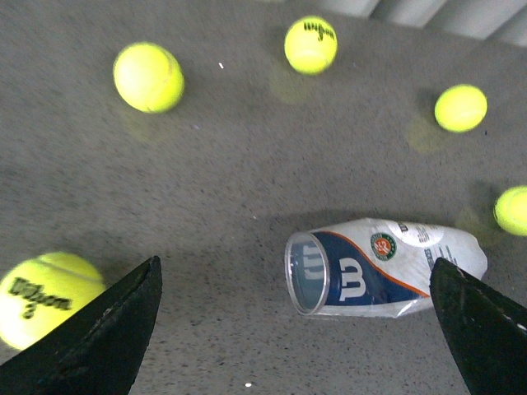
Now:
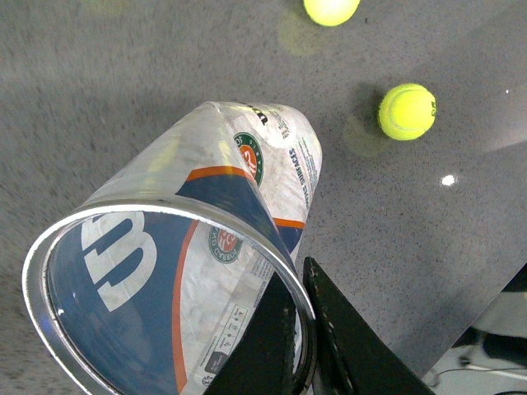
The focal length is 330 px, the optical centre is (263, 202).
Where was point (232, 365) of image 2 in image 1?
on the gripper
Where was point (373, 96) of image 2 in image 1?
[489, 193]
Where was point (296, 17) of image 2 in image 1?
[426, 122]
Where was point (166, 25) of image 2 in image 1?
[332, 113]
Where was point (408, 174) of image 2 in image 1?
[523, 270]
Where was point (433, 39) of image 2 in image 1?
out of view
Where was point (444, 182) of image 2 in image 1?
out of view
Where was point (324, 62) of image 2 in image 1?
[446, 158]
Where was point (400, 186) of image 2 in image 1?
[514, 278]
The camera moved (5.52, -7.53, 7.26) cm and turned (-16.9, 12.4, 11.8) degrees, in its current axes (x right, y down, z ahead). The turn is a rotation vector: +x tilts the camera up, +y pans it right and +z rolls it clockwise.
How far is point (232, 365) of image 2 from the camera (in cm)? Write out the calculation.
Match in image 1: it moves with the camera, so can't triangulate
Depth ≈ 6.1 cm
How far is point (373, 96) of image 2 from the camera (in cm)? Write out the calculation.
Match in image 1: (489, 193)
Lens distortion: small
Without the rotation = (489, 193) rotated by (16.9, -12.4, -11.8) degrees = (392, 61)
Parallax in y = 61 − 96 = -35 px
Pixels from centre = 61 − 202 = -141 px
Depth = (focal length × move down − pixels from centre × move ahead) ÷ parallax = (330 × (-7.53) − (-141) × 7.26) ÷ (-35) = (-2484.9 − (-1023.66)) ÷ (-35) = -1461.24 ÷ (-35) = 41.7 cm
